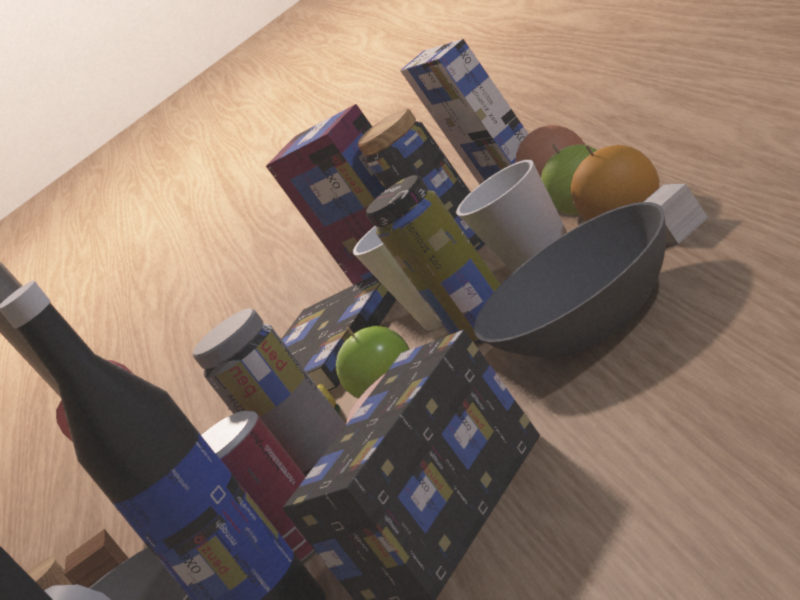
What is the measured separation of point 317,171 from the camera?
175.0 centimetres

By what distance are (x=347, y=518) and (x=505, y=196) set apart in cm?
45.8

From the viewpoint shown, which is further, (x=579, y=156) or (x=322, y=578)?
(x=579, y=156)

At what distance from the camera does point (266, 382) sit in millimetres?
1372

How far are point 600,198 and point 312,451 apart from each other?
322 mm

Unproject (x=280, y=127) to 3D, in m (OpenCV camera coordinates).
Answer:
(-0.212, -0.306, 3.103)

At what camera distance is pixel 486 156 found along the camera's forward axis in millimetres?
1739

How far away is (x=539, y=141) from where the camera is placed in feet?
5.42

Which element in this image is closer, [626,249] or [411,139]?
[626,249]

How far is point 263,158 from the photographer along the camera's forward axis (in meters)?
2.94

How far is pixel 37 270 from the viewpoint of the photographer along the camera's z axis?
3.46 metres

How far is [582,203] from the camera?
1.48m

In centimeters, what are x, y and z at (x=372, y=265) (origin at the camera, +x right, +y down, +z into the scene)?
(-2.5, -3.1, 157.1)

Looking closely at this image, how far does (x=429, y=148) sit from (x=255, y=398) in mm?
415

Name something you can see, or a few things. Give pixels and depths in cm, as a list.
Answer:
- box (466, 107): 170.0 cm
- bottle (160, 469): 116.3 cm

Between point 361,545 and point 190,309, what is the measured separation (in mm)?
1212

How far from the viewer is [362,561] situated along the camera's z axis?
1131mm
